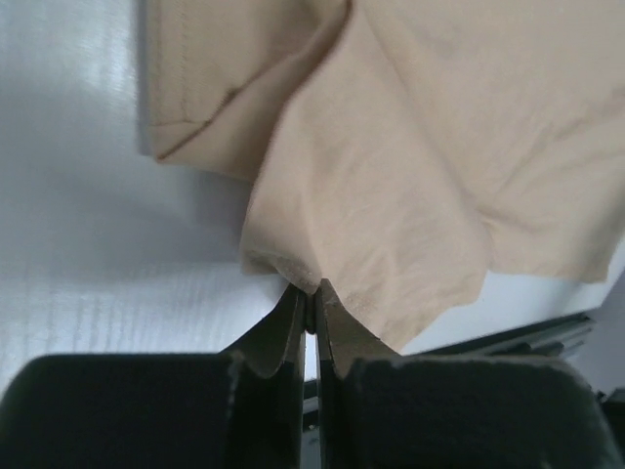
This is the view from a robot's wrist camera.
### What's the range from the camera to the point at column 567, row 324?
61.4 centimetres.

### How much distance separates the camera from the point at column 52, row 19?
8.2 centimetres.

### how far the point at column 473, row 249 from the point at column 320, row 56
17.5 centimetres.

